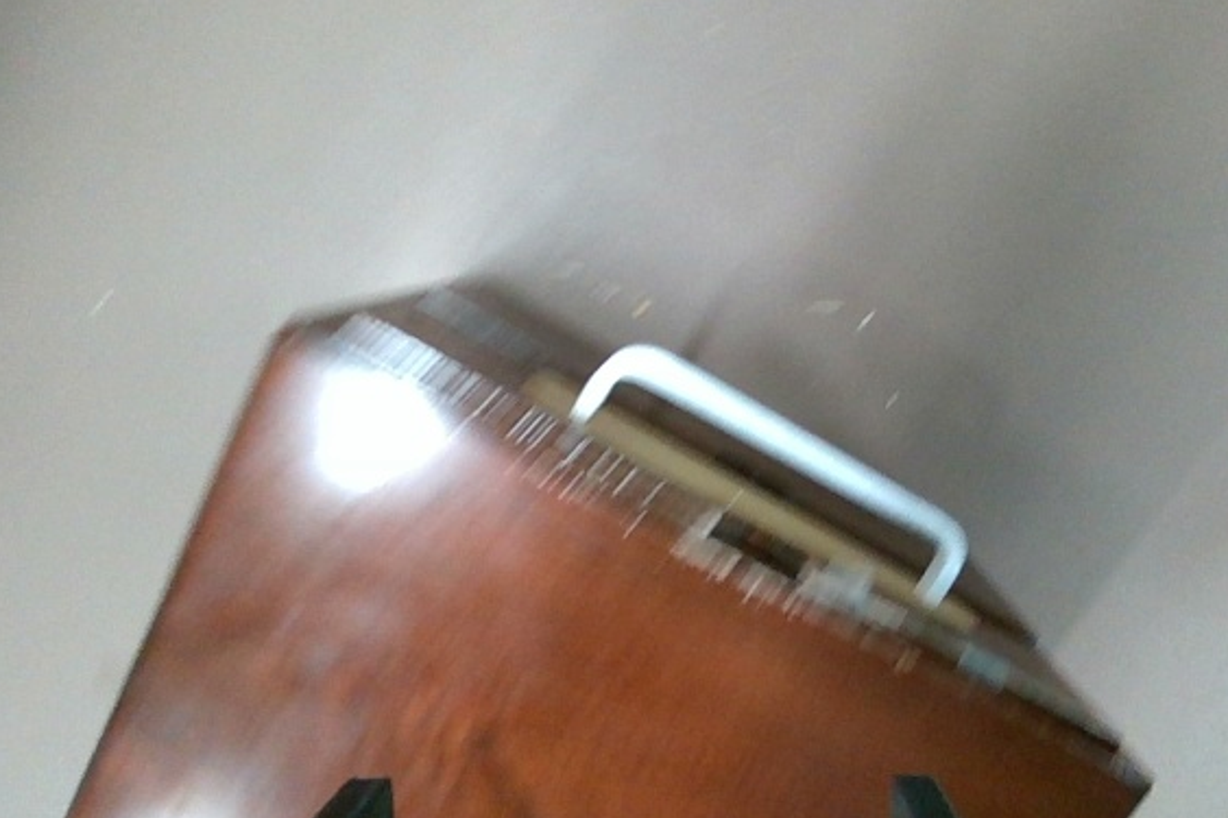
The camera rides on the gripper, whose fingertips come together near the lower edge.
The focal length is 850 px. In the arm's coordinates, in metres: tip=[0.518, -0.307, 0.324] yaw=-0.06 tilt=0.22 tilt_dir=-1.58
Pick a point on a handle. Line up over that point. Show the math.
Handle: pixel (653, 369)
Where the gripper would land: (659, 557)
Gap right in the image ≈ -0.002 m
Gap up in the image ≈ 0.053 m
Image right, in the arm's axes = (cos(yaw), sin(yaw)) = (cos(-0.06), sin(-0.06)) = (0.998, -0.060)
Image up, in the arm's axes = (-sin(yaw), cos(yaw)) = (0.060, 0.998)
Move = gap right × image right + gap up × image up = -0.002 × (0.998, -0.060) + 0.053 × (0.060, 0.998) = (0.001, 0.053) m
Target = tip + move = (0.518, -0.307) + (0.001, 0.053) = (0.519, -0.254) m
Distance to move = √(0.001² + 0.053²) = 0.053 m
Lined up before moving (within 0.02 m)? 0.053 ≥ 0.02, so no
